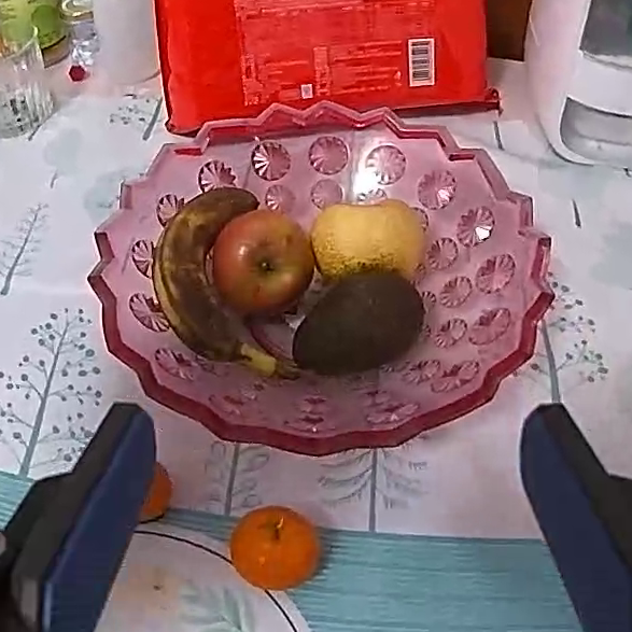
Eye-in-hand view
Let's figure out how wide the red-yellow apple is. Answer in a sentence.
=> Width-wise, the red-yellow apple comes in at 6.4 cm.
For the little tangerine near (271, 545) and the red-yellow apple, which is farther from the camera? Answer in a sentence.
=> Of the little tangerine near (271, 545) and the red-yellow apple, the more distant from the viewpoint is the red-yellow apple.
